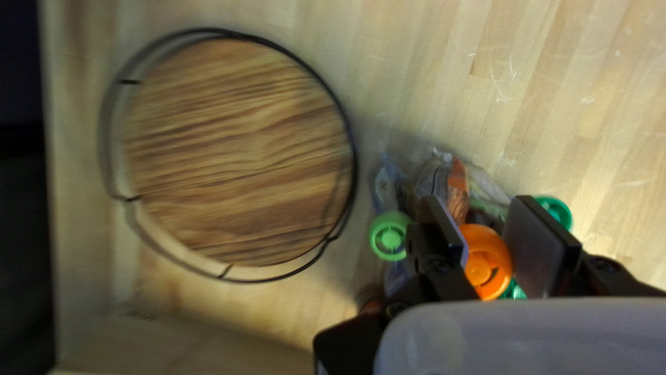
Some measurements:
Now find how far the baby food pouch at <454, 184> is from the spot at pixel <127, 278>. (in cm)
41
Give me the depth of the spot at pixel <127, 278>. (in cm)
44
Give the depth of the baby food pouch at <454, 184> relative to the camera. (in cm)
20
Looking at this photo, what's the depth of the round tray at <243, 152>? (in cm)
35
i need the depth for the spot at pixel <297, 132>
(in cm)
34
How far is the spot at pixel <523, 97> from me, looking through this camera? (in cm)
34
